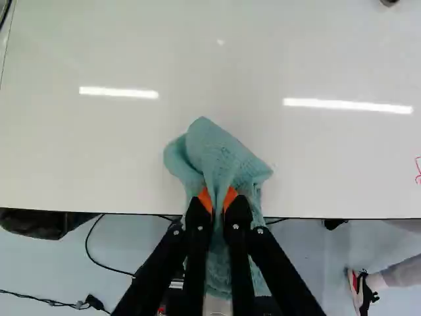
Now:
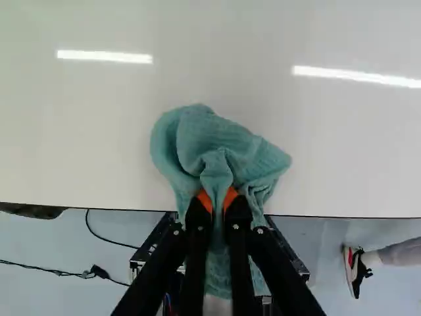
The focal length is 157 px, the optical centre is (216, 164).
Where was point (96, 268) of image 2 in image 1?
[91, 298]
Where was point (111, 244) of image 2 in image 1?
[108, 271]
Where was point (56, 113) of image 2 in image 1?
[95, 139]
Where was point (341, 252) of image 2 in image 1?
[345, 276]
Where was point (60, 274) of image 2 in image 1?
[53, 304]
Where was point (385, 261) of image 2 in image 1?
[389, 282]
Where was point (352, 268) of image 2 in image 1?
[357, 292]
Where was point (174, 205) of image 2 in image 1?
[179, 208]
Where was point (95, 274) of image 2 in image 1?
[90, 305]
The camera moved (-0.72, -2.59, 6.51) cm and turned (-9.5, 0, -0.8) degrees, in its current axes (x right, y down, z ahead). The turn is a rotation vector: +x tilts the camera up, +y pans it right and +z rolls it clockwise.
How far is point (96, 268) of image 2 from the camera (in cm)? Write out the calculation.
Same point in image 1: (91, 298)
Lens distortion: too large to triangulate
Depth by eye ~ 107.0 cm
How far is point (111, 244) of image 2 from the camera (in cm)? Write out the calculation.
Same point in image 1: (108, 271)
Lens distortion: small
Without the rotation = (108, 271) rotated by (9.5, 0, 0.8) degrees = (116, 235)
Parallax in y = 235 - 244 = -9 px, too small to triangulate
Depth by eye ~ 104.4 cm
